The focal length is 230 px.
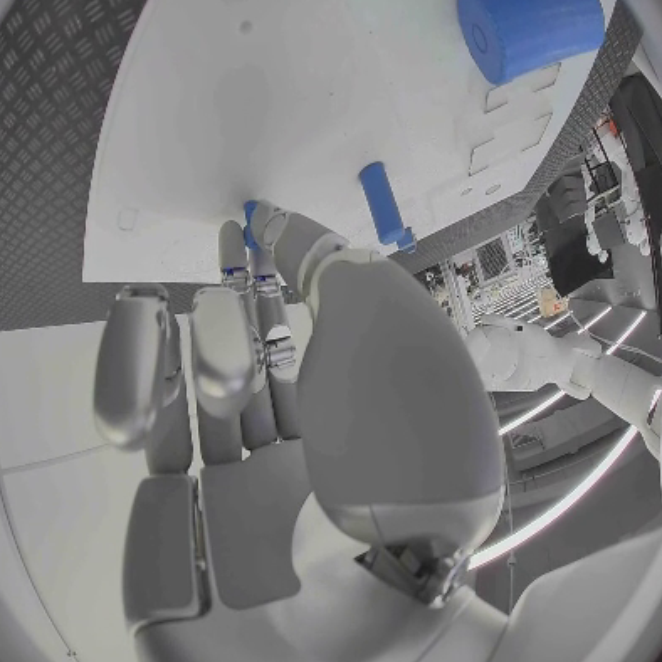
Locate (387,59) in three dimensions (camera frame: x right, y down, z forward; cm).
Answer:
(2.4, -8.5, 6.2)

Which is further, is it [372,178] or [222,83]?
[372,178]

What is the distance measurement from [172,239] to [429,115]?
173mm

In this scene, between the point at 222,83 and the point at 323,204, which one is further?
the point at 323,204

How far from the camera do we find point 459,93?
8.2cm

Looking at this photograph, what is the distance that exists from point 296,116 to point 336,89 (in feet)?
0.06

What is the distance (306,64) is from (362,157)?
6.4 centimetres

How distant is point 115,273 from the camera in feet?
0.42

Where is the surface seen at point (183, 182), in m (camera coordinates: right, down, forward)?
(-0.072, -0.057, 0.086)

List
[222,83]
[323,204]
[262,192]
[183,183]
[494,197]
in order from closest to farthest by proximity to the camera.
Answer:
[222,83] < [183,183] < [262,192] < [323,204] < [494,197]

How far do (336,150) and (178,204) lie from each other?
9.0cm

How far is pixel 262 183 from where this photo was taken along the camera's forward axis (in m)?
0.11

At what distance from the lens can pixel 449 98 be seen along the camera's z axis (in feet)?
0.28

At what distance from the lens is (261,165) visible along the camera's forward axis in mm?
97

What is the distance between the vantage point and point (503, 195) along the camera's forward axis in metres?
0.24

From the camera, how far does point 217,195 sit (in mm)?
106

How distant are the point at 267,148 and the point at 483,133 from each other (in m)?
0.14

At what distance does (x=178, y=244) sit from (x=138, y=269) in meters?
0.05

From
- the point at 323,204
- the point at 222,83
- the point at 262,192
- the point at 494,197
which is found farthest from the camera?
the point at 494,197

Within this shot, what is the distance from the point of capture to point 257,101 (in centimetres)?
6.5

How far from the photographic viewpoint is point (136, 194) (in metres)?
0.08

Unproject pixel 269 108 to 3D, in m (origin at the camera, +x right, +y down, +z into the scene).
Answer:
(-0.023, -0.070, 0.069)

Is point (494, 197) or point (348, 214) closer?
point (348, 214)
